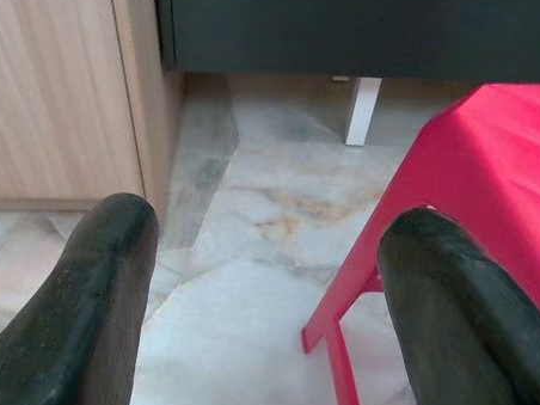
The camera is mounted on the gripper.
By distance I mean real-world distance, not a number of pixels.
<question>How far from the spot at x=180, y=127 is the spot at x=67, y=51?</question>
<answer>47 cm</answer>
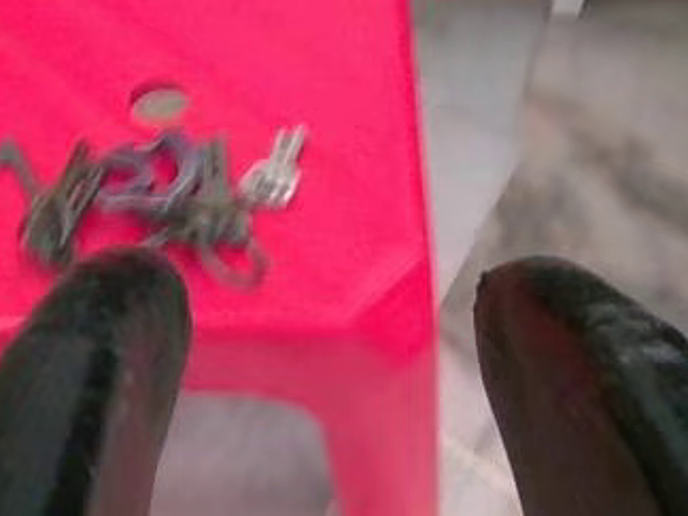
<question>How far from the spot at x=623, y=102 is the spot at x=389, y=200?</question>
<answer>72 cm</answer>
